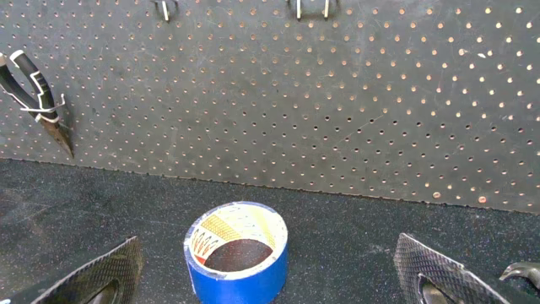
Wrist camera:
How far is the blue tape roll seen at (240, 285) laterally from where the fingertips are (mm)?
Probably 26 mm to the left.
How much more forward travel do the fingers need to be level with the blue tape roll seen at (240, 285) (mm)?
Still 51 mm.
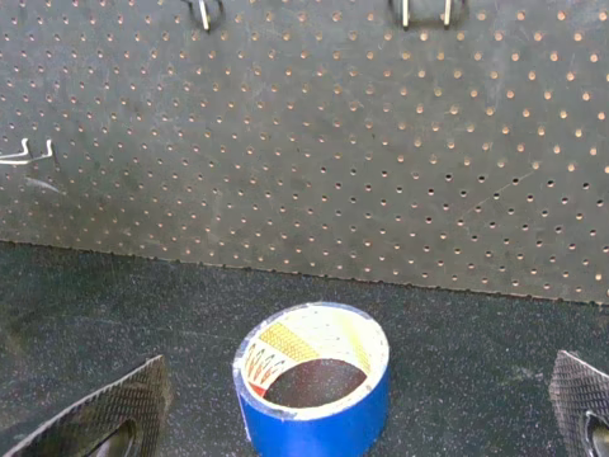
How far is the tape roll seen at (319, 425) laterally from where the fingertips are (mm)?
Probably 26 mm to the left.
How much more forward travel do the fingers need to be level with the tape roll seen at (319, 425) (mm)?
Still 51 mm.
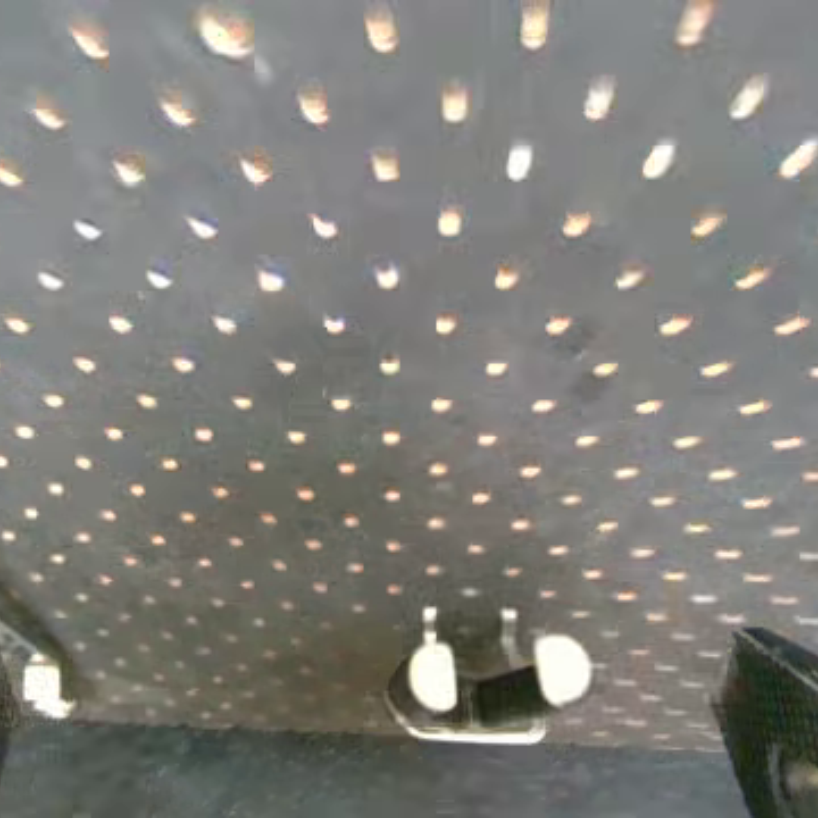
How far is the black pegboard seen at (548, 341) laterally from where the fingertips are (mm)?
Probably 42 mm to the right.
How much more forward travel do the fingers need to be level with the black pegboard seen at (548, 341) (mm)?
Still 87 mm.
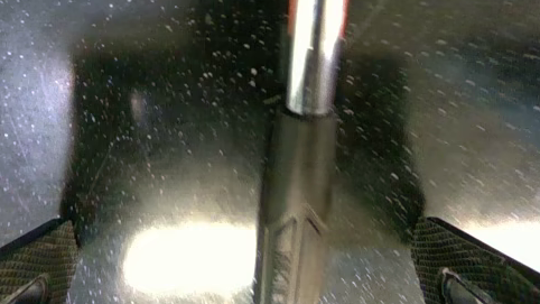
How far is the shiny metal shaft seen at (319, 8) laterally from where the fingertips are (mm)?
Probably 14 mm to the right.
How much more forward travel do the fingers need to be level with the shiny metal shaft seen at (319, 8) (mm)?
Still 12 mm.
